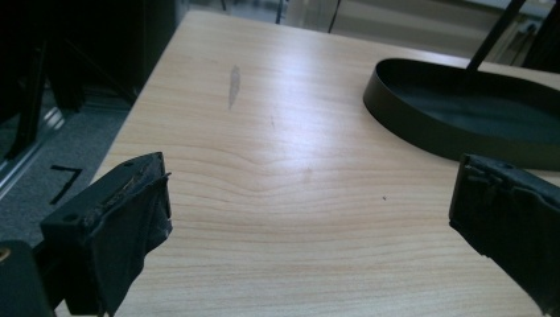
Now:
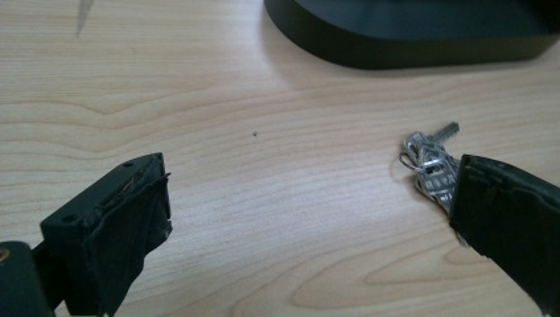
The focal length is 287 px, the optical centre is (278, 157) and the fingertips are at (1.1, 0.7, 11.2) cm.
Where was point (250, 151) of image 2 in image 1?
[383, 211]
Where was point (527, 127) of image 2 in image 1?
out of view
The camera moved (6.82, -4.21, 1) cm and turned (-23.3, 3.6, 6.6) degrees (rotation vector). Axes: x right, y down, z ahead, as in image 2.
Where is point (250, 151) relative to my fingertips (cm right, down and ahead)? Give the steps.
In image 1: (383, 211)
Lens distortion: small
Without the rotation = (383, 211) rotated by (23.3, -3.6, -6.6) degrees = (363, 81)
Parallax in x = 363 - 250 = 113 px
Pixels from centre = 363 - 278 = 85 px
Depth = (focal length * move right - pixels from centre * move ahead) / parallax = (287 * 6.82 - 85 * 1) / 113 = (1957.34 - 85) / 113 = 1872.34 / 113 = 16.6 cm
Right of the camera = (x - centre x) * depth / focal length = (250 - 278) * 16.6 / 287 = -1.6 cm
Down from the camera = (y - centre y) * depth / focal length = (151 - 157) * 16.6 / 287 = -0.3 cm
Offset = (right, down, depth) - fingertips = (-1.6, -0.3, 16.6) - (1.1, 0.7, 11.2) = (-2.7, -1.0, 5.4) cm
Is that point where the fingertips would close? no
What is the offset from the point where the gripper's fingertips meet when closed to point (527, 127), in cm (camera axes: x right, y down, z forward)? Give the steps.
In image 1: out of view, so can't triangulate
Estimated depth: about 21.7 cm
Right of the camera: about 19.1 cm
Down from the camera: about -2.3 cm
Offset = (right, down, depth) - fingertips = (19.1, -2.3, 21.7) - (1.1, 0.7, 11.2) = (18.0, -3.0, 10.5) cm
Is that point where the fingertips would close? no
